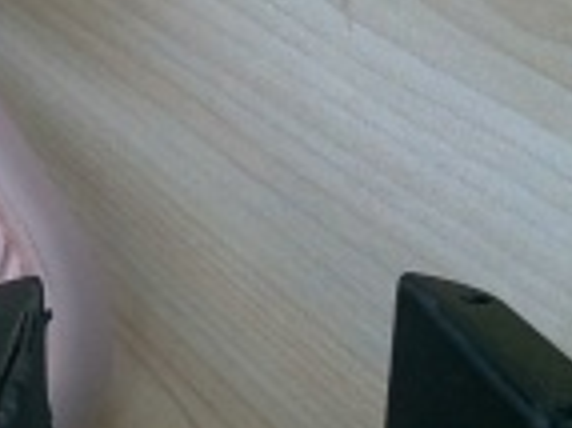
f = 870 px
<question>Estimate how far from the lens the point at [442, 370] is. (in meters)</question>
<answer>Roughly 0.094 meters from the viewpoint.</answer>
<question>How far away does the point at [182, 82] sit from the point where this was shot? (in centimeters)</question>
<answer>20.2 centimeters or so.</answer>
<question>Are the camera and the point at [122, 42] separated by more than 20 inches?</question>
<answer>No</answer>
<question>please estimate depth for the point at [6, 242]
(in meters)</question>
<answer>It's 0.141 meters away.</answer>
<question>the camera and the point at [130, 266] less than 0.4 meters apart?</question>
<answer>Yes</answer>
